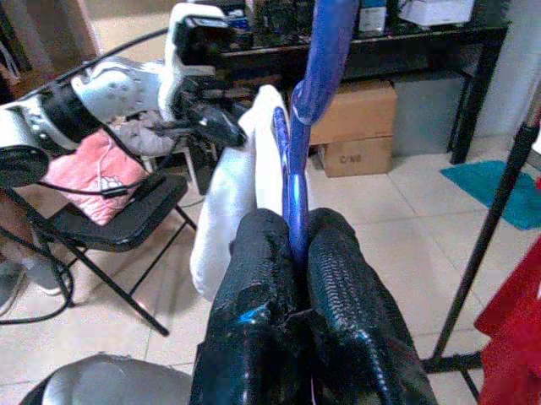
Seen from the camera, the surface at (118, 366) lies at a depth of 297 mm.
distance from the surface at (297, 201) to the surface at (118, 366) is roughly 296 mm
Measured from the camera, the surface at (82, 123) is 340 mm away.
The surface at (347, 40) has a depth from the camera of 62 mm.
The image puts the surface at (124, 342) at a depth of 1033 mm.
